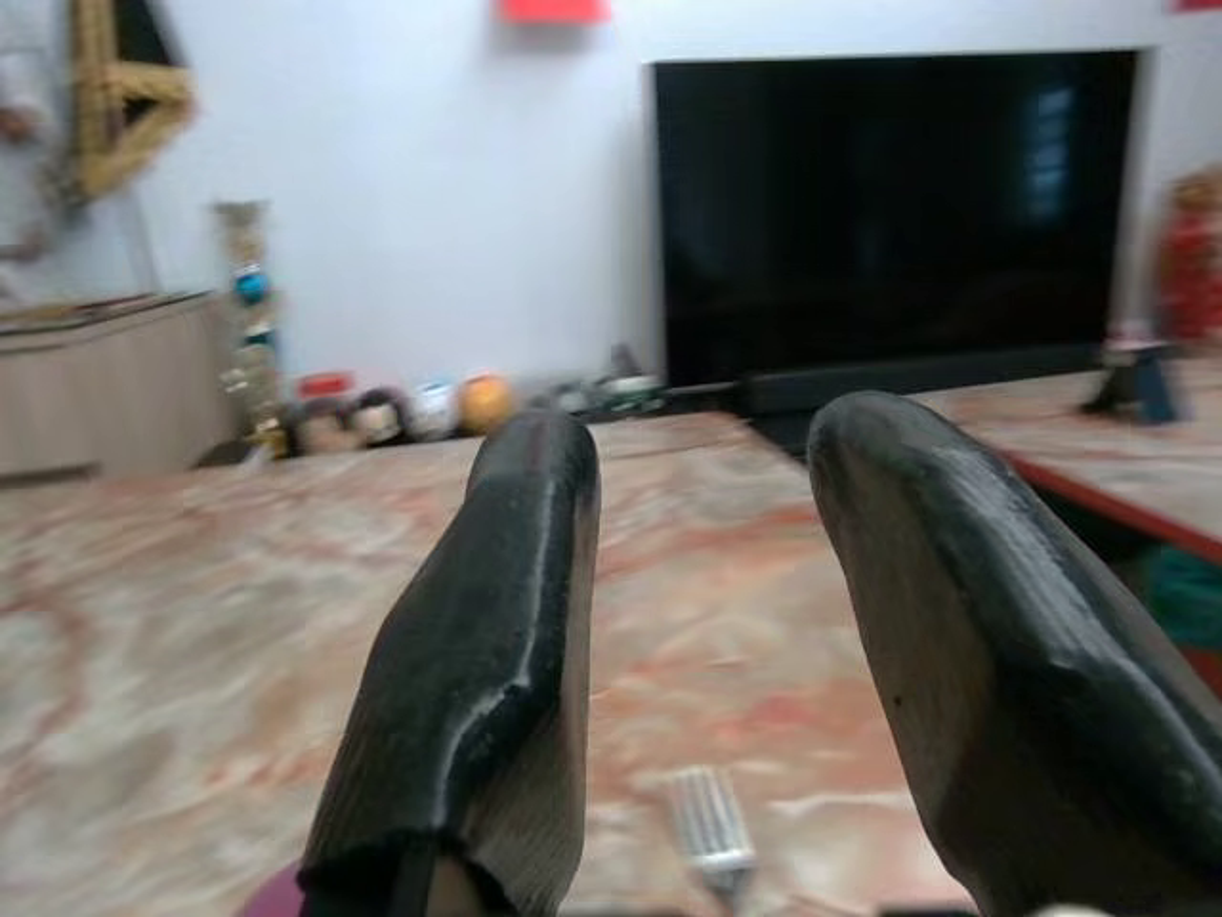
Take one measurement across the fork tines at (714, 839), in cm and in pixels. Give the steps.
True span ≈ 3.1 cm
Edges: (682, 851), (747, 828)
Span in pixels = √((747 − 682)² + (851 − 828)²) = 69 px
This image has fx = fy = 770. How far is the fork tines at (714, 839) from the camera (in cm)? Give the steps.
Distance from the camera = focal length × true span / span in pixels = 770 × 3.1 / 69 = 34.6 cm
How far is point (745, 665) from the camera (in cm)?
45.4
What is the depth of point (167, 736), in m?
0.426
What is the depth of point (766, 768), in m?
0.368
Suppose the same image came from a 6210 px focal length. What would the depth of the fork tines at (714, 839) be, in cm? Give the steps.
Distance from the camera = focal length × true span / span in pixels = 6210 × 3.1 / 69 = 279.0 cm
